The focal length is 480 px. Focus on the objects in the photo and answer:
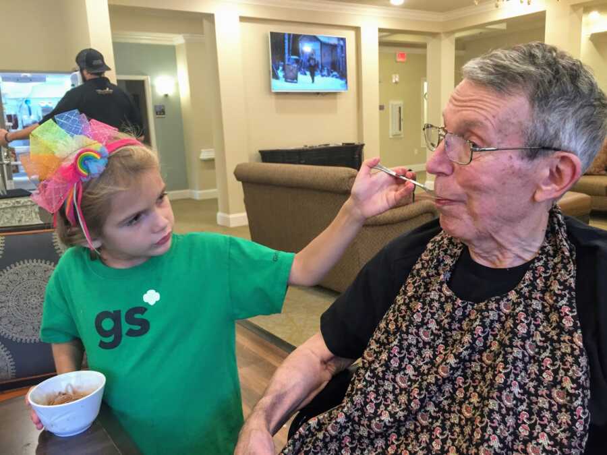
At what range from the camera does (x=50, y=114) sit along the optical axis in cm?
334

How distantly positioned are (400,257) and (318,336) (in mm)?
270

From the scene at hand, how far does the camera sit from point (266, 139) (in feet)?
20.0

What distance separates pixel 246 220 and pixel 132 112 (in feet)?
8.56

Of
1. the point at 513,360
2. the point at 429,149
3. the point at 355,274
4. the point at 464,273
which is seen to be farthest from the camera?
the point at 355,274

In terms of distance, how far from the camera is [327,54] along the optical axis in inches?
248

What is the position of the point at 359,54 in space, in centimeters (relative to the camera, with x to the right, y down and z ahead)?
(77, -236, 662)

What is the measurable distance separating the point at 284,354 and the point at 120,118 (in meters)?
2.03

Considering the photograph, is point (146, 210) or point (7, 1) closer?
point (146, 210)

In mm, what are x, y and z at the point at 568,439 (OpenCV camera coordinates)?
(399, 319, 727)

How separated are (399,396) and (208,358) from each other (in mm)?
418

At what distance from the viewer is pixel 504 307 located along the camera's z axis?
0.84 meters

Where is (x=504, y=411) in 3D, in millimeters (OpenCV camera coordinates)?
(321, 294, 773)

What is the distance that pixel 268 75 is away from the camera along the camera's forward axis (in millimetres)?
6027

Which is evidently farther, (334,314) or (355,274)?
(355,274)

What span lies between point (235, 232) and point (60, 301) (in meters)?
4.37

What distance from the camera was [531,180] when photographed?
879 mm

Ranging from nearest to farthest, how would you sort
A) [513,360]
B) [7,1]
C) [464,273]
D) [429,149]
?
[513,360] → [464,273] → [429,149] → [7,1]

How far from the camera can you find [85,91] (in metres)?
3.27

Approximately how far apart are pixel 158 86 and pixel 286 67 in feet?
8.86

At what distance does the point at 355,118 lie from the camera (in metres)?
6.84

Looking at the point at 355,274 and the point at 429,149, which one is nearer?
the point at 429,149

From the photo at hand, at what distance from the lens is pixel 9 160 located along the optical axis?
4.44m
